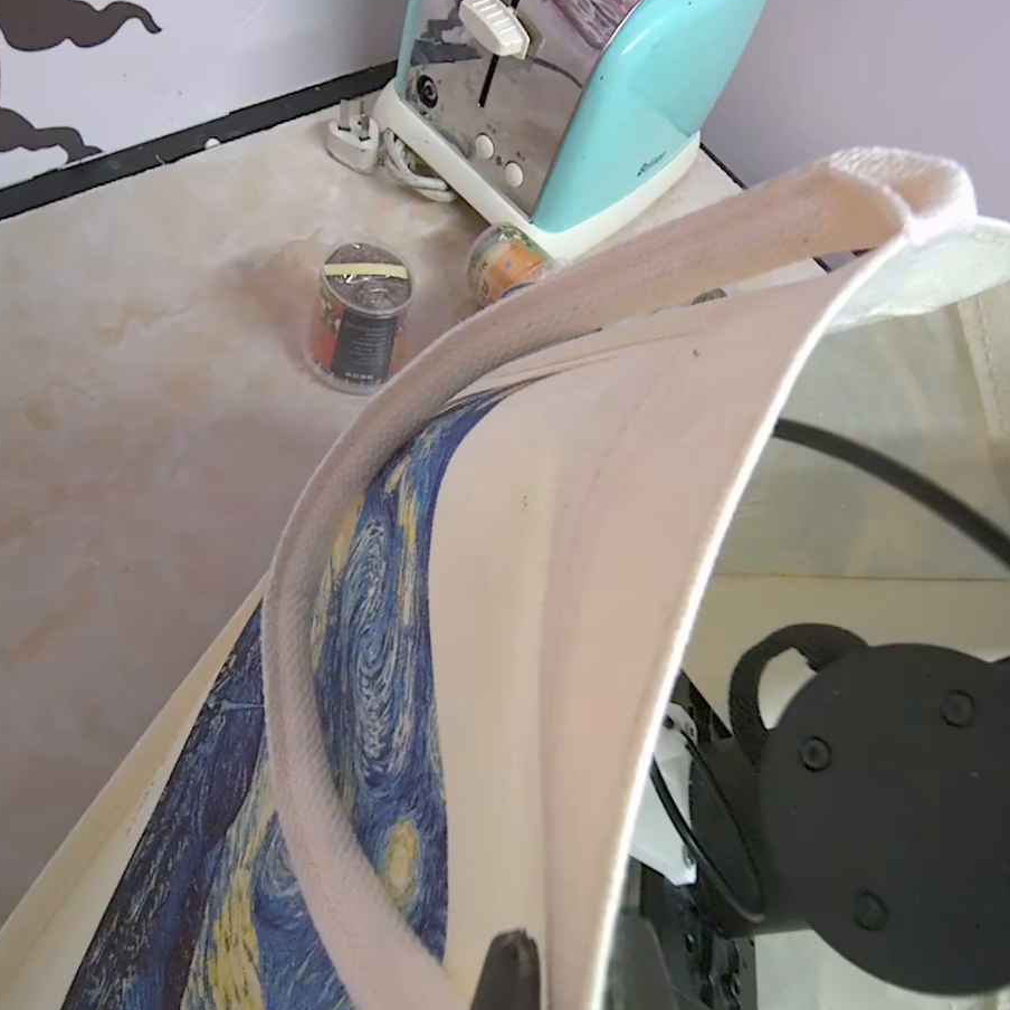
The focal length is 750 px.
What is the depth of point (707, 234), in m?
0.123
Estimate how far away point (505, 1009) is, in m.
0.077
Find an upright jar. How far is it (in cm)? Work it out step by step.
Location: (364, 316)
Endpoints: (315, 306), (400, 327)
Size in pixels = √((400 - 315)² + (327 - 306)²) = 88 px
Actual size ≈ 4.9 cm
Depth = focal length × actual size / size in pixels = 750 × 4.9 / 88 = 41.8 cm
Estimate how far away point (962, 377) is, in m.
0.195
